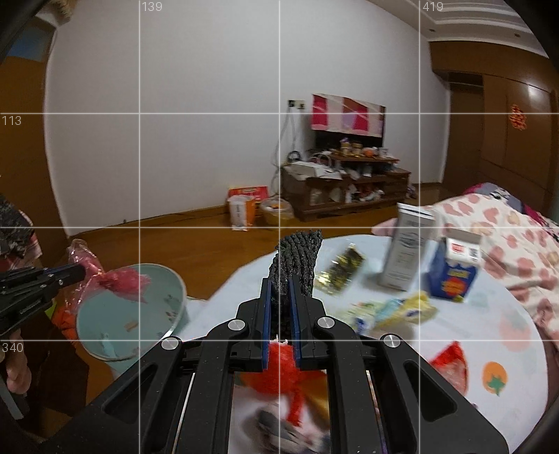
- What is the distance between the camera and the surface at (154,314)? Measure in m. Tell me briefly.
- It's roughly 0.41 m from the lens.
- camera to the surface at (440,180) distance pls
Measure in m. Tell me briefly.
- The surface at (440,180) sits about 3.22 m away.
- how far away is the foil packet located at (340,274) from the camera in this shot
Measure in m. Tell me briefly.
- 0.32 m.
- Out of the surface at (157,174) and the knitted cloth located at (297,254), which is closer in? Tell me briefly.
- The knitted cloth located at (297,254) is closest.
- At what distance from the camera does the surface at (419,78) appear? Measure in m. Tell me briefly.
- Maybe 2.10 m.
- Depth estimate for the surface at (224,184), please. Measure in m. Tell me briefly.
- About 1.97 m.
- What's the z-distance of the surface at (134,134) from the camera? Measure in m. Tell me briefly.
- It's roughly 1.44 m from the lens.
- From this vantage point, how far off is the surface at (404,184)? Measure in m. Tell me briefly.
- The depth is 2.18 m.
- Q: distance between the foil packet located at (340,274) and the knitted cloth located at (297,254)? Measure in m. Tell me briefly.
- 0.20 m
